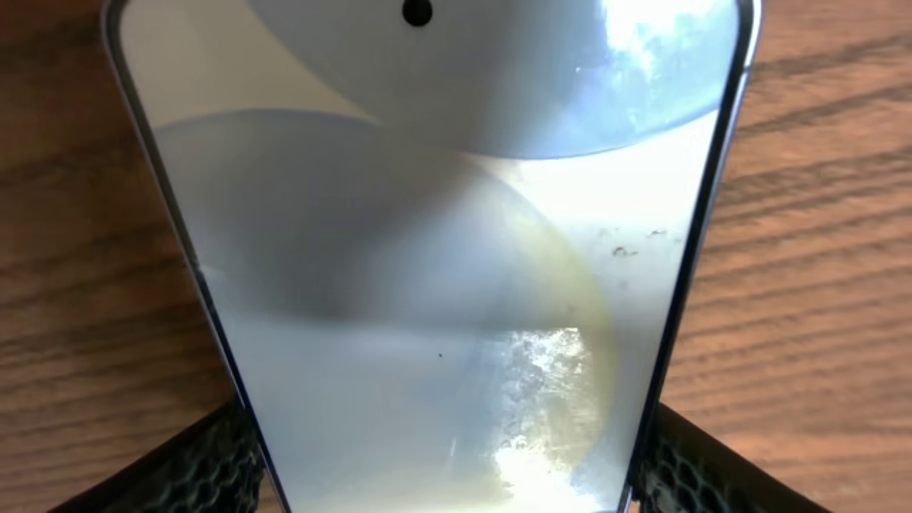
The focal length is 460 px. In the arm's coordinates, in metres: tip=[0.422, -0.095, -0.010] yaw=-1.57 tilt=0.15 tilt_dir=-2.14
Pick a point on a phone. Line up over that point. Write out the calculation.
Phone: at (438, 161)
Going straight down, the gripper lands at: (452, 421)
Gap right in the picture ≈ -0.003 m
Gap up in the picture ≈ 0.058 m
Picture right, in the arm's axes = (cos(yaw), sin(yaw)) = (cos(-1.57), sin(-1.57)) = (0.001, -1.000)
Picture up, in the arm's axes = (-sin(yaw), cos(yaw)) = (1.000, 0.001)
Move = gap right × picture right + gap up × picture up = -0.003 × (0.001, -1.000) + 0.058 × (1.000, 0.001) = (0.058, 0.003) m
Goal = tip + move = (0.422, -0.095) + (0.058, 0.003) = (0.480, -0.092) m
Length of the move = √(0.058² + 0.003²) = 0.058 m
Lined up already (within 0.02 m)? 0.058 ≥ 0.02, so no
